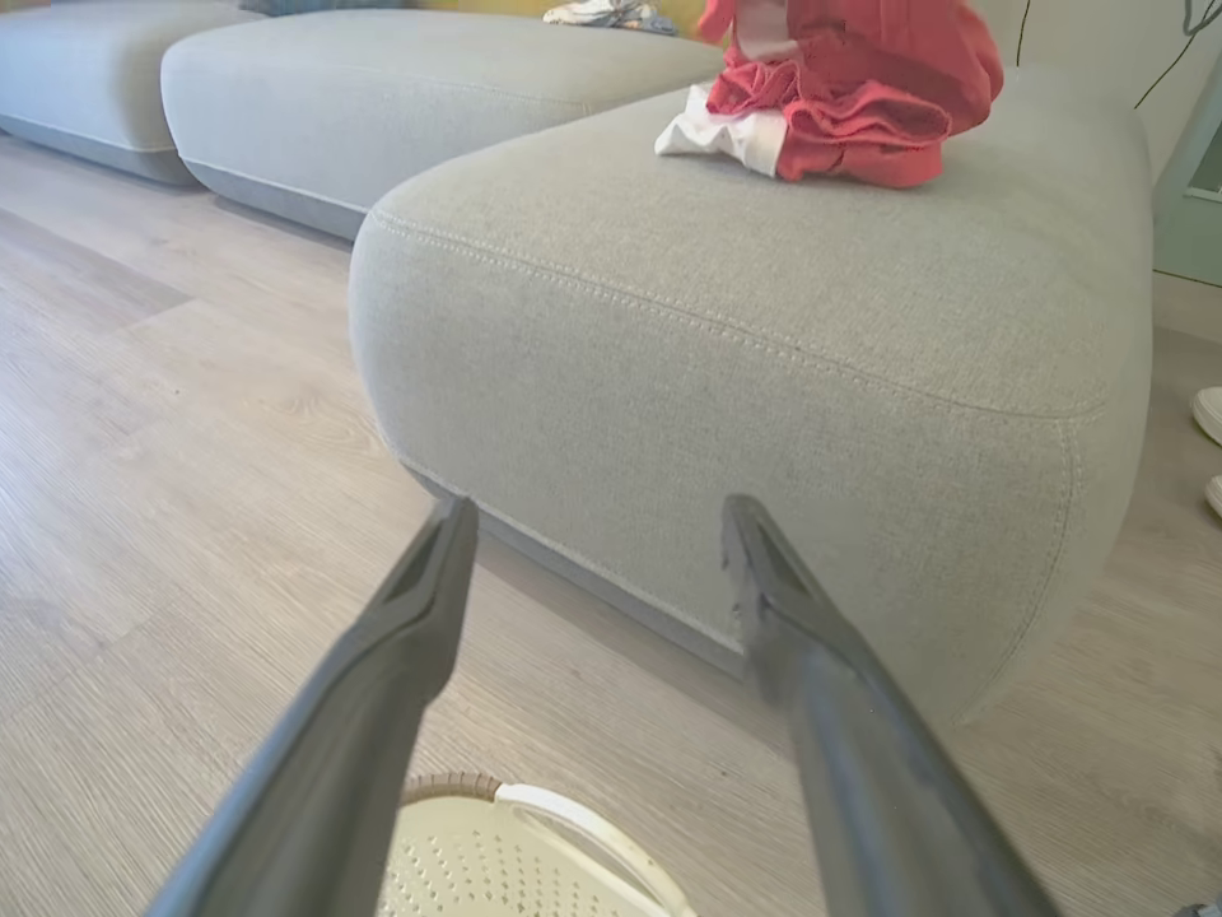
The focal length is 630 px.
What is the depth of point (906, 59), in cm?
36.3
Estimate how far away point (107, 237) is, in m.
1.30
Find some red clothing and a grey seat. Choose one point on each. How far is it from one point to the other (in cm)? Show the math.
Red clothing: pixel (852, 110), depth ≈ 37.7 cm
Grey seat: pixel (760, 319), depth ≈ 33.1 cm
Gap in the image plane ≈ 15.3 cm
Depth gap = 37.7 - 33.1 = 4.6 cm
Straight-line distance = sqrt(gap in the image plane^2 + depth gap^2) = sqrt(15.3^2 + 4.6^2) = 16.0 cm
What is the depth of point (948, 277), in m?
0.34
